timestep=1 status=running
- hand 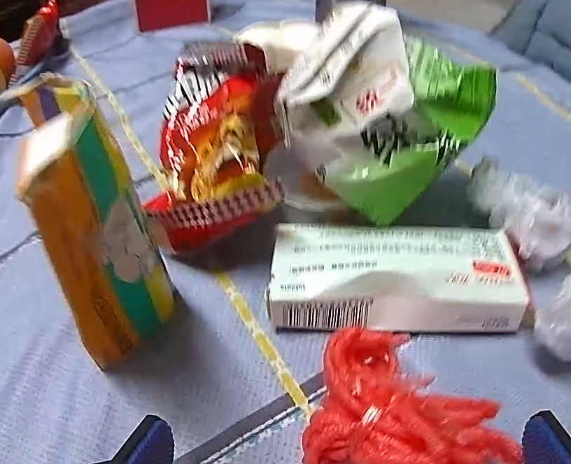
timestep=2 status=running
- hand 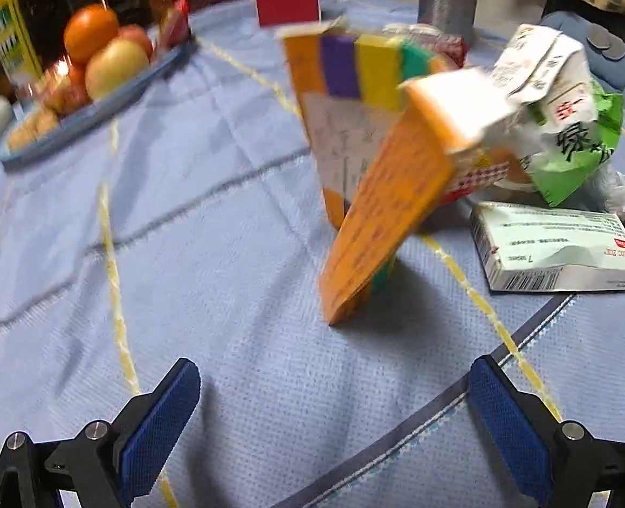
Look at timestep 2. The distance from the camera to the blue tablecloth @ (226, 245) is 16.7 centimetres.
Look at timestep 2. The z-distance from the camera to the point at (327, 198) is 14.8 centimetres.
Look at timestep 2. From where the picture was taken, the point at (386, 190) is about 7.2 centimetres away.
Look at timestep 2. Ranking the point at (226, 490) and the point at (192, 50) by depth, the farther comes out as the point at (192, 50).
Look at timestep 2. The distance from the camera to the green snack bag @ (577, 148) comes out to 11.8 centimetres.
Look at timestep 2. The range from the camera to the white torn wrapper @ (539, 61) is 10.6 centimetres.
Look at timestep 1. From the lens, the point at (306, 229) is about 18.3 centimetres away.
